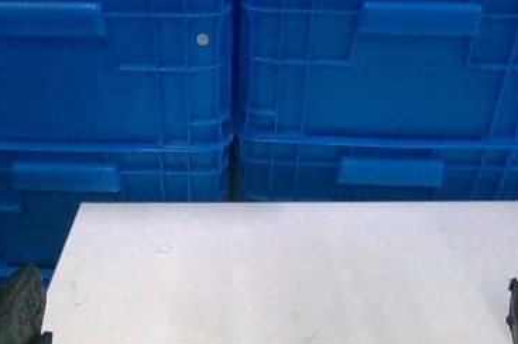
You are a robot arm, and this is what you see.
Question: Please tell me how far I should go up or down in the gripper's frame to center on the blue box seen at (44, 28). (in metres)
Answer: 0.074 metres down

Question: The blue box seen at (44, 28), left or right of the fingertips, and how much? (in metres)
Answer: 0.159 metres left

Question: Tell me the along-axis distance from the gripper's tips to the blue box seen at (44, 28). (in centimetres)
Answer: 38.1 centimetres

